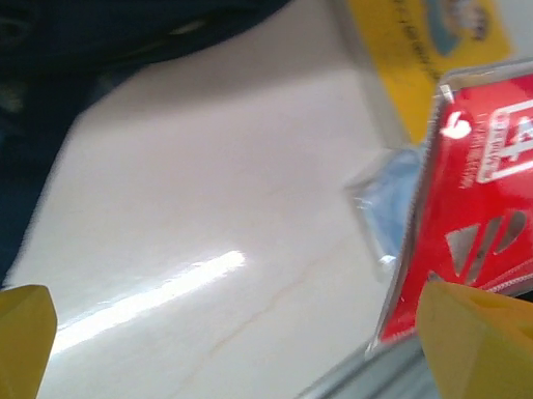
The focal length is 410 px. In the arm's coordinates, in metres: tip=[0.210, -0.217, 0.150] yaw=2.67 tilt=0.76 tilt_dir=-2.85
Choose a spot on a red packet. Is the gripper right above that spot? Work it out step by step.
Red packet: pixel (508, 249)
Going straight down, the gripper lands at: (85, 234)
Offset right in the image ≈ 0.072 m
Offset up in the image ≈ 0.008 m, after correcting for the viewing angle (in raw pixels, the point is below the landing spot)
Image right, in the arm's axes = (cos(yaw), sin(yaw)) = (cos(2.67), sin(2.67)) = (-0.891, 0.454)
Image up, in the arm's axes = (-sin(yaw), cos(yaw)) = (-0.454, -0.891)
Move = offset right · image right + offset up · image up = 0.072 · (-0.891, 0.454) + 0.008 · (-0.454, -0.891) = (-0.068, 0.026) m
Goal = tip + move = (0.210, -0.217) + (-0.068, 0.026) = (0.142, -0.191) m
Distance to move = √((-0.068)² + 0.026²) = 0.073 m
Lined up (within 0.02 m)? 0.073 ≥ 0.02, so no
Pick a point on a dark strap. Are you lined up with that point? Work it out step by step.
Dark strap: pixel (10, 189)
Going straight down, the gripper lands at: (85, 234)
Offset right in the image ≈ -0.035 m
Offset up in the image ≈ 0.025 m
Image right, in the arm's axes = (cos(yaw), sin(yaw)) = (cos(2.67), sin(2.67)) = (-0.891, 0.454)
Image up, in the arm's axes = (-sin(yaw), cos(yaw)) = (-0.454, -0.891)
Move = offset right · image right + offset up · image up = -0.035 · (-0.891, 0.454) + 0.025 · (-0.454, -0.891) = (0.020, -0.038) m
Goal = tip + move = (0.210, -0.217) + (0.020, -0.038) = (0.230, -0.255) m
Distance to move = √(0.020² + (-0.038)²) = 0.043 m
Lined up (within 0.02 m)? 0.043 ≥ 0.02, so no
